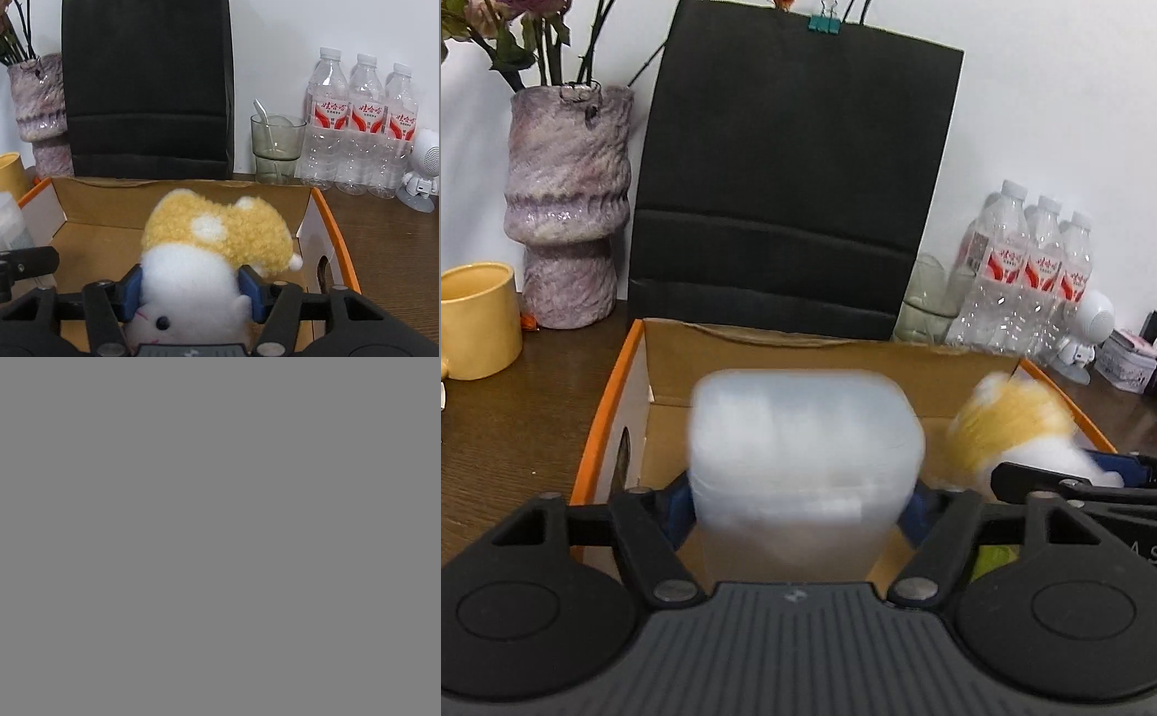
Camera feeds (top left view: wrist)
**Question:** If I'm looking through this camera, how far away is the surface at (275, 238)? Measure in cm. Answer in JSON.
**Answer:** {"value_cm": 15.2}

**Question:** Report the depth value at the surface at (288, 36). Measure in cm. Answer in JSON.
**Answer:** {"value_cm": 37.9}

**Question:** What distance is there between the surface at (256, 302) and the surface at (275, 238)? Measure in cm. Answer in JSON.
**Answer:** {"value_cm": 6.0}

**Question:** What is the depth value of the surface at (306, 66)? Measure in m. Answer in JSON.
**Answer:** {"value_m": 0.397}

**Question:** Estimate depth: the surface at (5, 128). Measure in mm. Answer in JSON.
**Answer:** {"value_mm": 541}

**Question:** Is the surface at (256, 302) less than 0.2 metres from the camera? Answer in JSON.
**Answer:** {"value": true}

